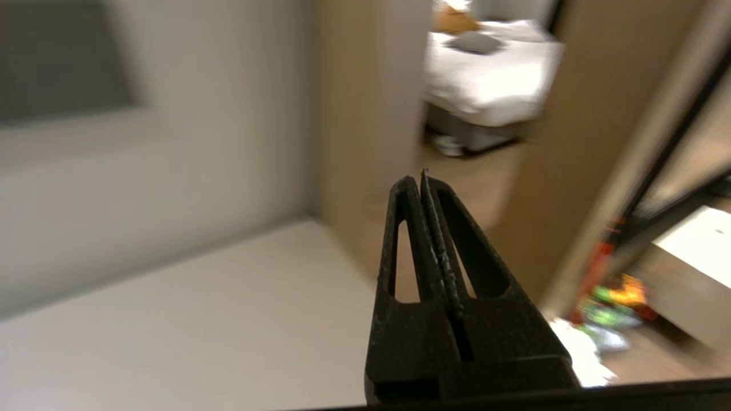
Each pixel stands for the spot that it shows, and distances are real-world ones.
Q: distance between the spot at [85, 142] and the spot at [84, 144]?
0.2 centimetres
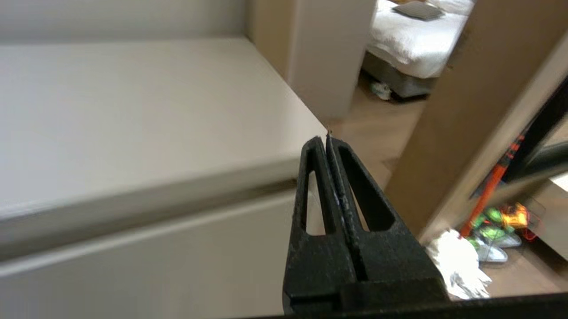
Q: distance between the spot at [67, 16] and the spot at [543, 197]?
167.5 centimetres
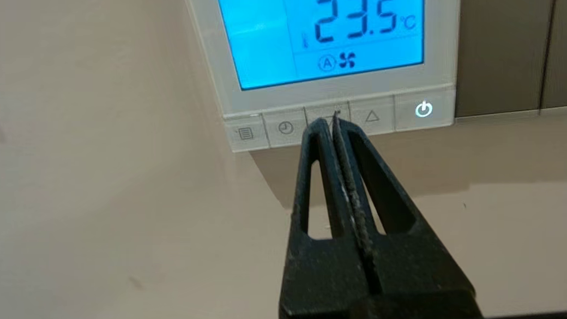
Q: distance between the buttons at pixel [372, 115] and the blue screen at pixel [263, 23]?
4.8 centimetres
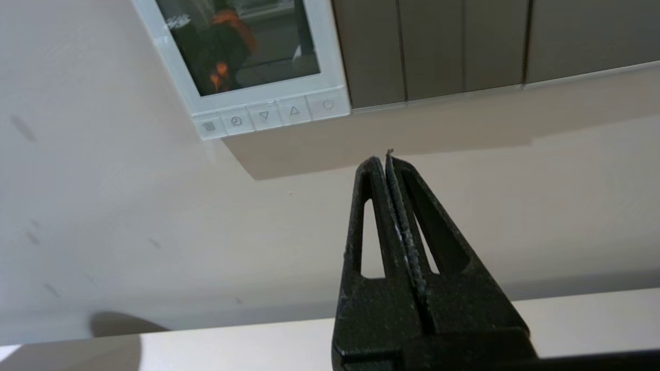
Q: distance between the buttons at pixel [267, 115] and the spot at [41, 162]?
15.3 centimetres
